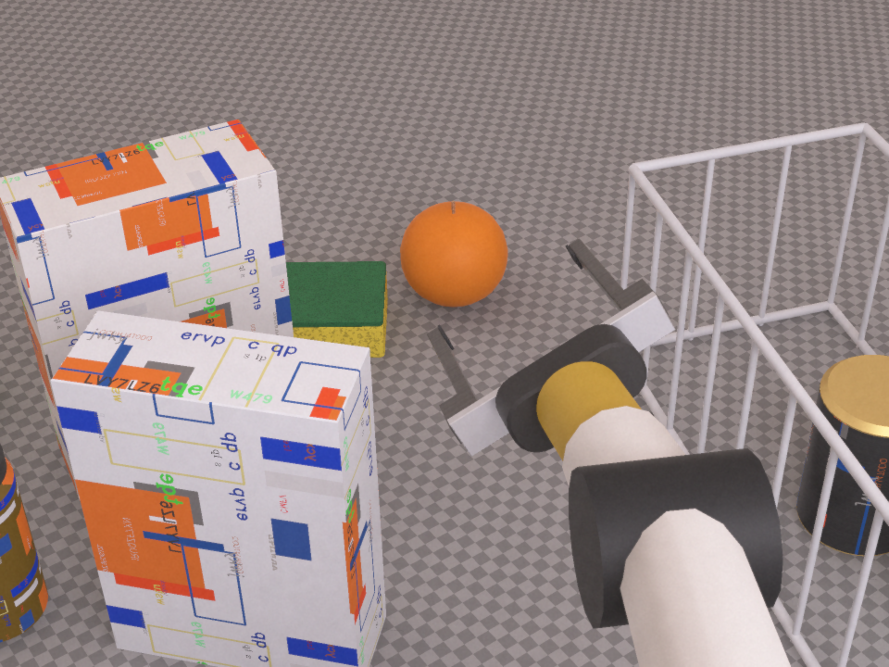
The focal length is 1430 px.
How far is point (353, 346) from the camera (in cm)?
73.7
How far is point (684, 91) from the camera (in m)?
1.360
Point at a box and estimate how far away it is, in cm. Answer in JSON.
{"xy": [228, 491], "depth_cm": 74.3}
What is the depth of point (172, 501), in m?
0.758
